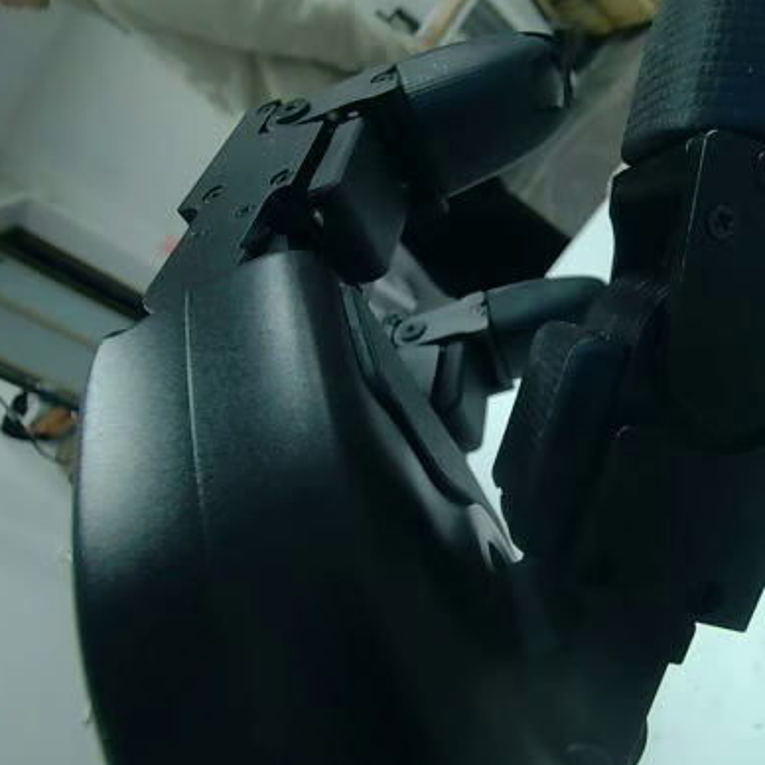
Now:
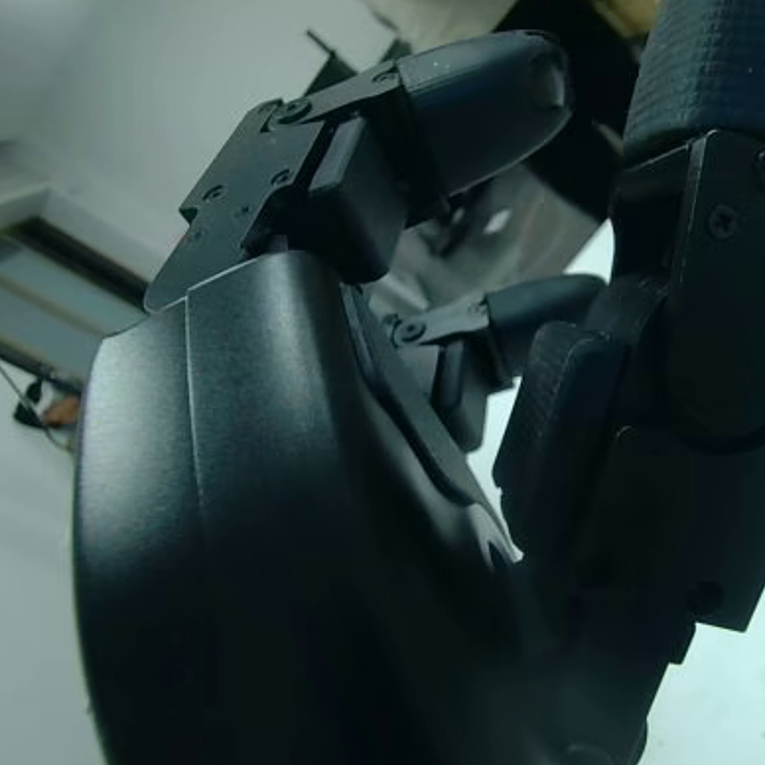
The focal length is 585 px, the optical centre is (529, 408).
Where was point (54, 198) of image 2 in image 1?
[35, 207]
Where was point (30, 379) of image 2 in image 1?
[16, 391]
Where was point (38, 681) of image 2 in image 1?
[33, 694]
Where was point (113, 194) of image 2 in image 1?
[95, 201]
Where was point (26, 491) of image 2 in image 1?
[15, 504]
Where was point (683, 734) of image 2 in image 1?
[678, 728]
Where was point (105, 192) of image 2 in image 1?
[87, 199]
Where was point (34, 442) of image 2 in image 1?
[21, 454]
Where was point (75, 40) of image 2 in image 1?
[53, 47]
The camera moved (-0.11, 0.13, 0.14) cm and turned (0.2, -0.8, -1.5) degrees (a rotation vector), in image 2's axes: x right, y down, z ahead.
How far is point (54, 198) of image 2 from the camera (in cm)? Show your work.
Same point in image 1: (35, 207)
Lens distortion: small
Without the rotation = (35, 207) rotated by (-0.2, 0.8, 1.5) degrees = (55, 199)
Disparity in x = 55 - 54 = 1 px, too small to triangulate
Estimated depth ≈ 309.1 cm
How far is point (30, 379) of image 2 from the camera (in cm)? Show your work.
Same point in image 1: (16, 391)
Lens distortion: small
Without the rotation = (16, 391) rotated by (-0.2, 0.8, 1.5) degrees = (31, 380)
Disparity in x = 31 - 30 = 1 px, too small to triangulate
Estimated depth ≈ 221.1 cm
